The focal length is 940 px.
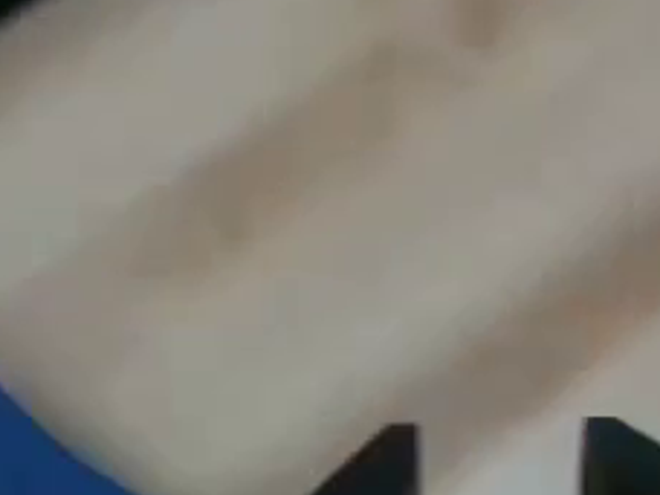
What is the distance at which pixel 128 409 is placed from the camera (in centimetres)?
28.1

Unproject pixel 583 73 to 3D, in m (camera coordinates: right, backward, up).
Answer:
(0.084, -0.307, 0.057)

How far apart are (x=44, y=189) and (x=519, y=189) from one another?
0.16 meters

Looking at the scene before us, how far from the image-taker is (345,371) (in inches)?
10.77

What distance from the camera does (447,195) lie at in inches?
11.60

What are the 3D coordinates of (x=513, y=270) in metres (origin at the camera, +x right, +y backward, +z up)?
(0.056, -0.279, -0.007)

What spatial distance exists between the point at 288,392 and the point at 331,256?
0.148ft

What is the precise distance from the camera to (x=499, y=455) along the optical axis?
0.25 m

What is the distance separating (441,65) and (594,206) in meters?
0.07

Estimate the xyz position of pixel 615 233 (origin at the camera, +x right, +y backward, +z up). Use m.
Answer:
(0.086, -0.278, 0.004)

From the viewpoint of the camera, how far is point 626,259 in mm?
273

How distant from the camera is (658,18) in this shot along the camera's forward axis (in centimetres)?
31.1

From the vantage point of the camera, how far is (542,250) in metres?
0.28

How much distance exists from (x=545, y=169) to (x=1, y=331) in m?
0.18

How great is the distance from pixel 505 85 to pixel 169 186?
0.12 metres

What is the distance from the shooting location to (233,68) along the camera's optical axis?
33.3cm

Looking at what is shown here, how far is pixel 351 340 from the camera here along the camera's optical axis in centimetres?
27.8

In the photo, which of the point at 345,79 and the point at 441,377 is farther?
the point at 345,79
